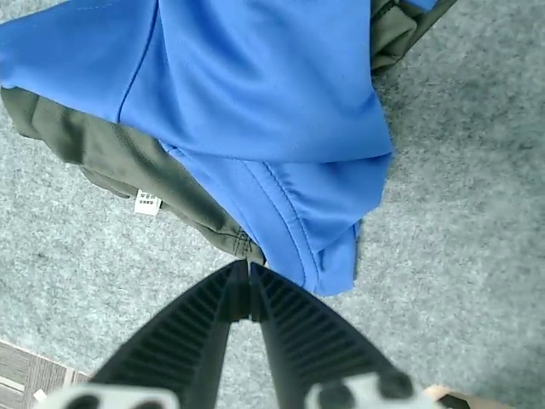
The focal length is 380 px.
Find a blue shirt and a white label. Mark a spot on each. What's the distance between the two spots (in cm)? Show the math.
Blue shirt: pixel (256, 95), depth ≈ 15.1 cm
White label: pixel (149, 204), depth ≈ 22.6 cm
Gap in the image plane ≈ 7.9 cm
Depth gap = 22.6 − 15.1 = 7.5 cm
Distance = √(gap in the image plane² + depth gap²) = √(7.9² + 7.5²) = 10.9 cm
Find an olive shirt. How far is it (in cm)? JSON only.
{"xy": [103, 163], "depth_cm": 21.7}
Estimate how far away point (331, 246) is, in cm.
21.6
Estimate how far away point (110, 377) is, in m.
0.079
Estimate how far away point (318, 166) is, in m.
0.177
